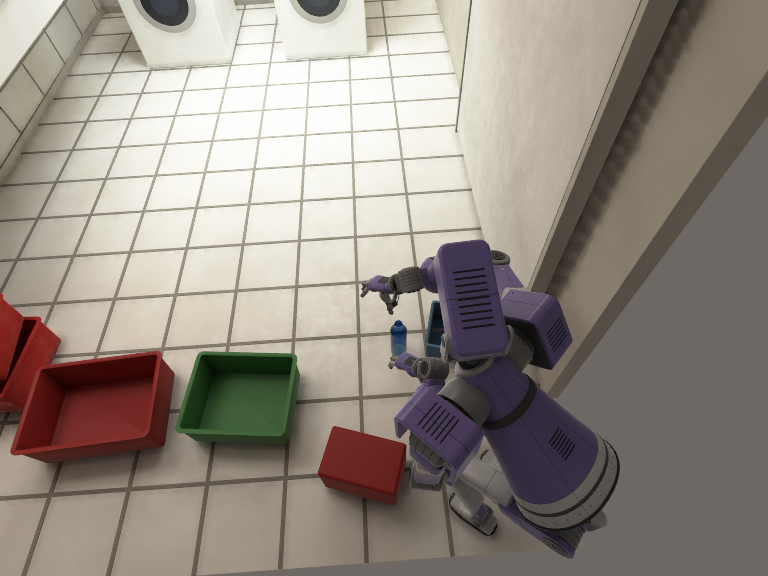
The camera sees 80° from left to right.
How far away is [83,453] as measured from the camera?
1.779 m

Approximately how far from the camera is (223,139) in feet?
9.708

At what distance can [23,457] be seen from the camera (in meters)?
1.841

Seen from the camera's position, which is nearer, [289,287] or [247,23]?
[289,287]

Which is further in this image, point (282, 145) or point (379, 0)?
point (379, 0)

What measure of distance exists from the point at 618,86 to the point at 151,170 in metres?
2.662

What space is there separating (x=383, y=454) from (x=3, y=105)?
10.393ft

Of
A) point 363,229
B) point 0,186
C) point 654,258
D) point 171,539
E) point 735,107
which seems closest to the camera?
point 735,107

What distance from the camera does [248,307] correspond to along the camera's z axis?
2.218 meters

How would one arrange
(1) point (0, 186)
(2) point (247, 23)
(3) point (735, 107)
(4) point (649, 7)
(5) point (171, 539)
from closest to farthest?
(3) point (735, 107), (4) point (649, 7), (5) point (171, 539), (1) point (0, 186), (2) point (247, 23)

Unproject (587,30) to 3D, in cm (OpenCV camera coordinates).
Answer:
(50.6, -64.0, 114.1)

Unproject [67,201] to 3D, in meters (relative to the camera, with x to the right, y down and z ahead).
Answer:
(-1.849, -0.505, 2.681)

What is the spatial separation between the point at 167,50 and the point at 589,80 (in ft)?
10.823

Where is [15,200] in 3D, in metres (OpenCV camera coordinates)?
(-2.168, -0.515, 2.699)

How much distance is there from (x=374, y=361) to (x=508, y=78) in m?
1.285

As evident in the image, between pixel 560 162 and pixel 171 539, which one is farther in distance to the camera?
pixel 171 539

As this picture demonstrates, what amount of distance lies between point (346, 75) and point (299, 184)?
1163 mm

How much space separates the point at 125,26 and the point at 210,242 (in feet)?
8.957

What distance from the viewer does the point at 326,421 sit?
1885mm

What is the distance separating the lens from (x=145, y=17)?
3.172 metres

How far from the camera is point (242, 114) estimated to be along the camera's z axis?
3114 mm

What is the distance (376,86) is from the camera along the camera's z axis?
3254 millimetres

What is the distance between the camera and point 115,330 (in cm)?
216.7
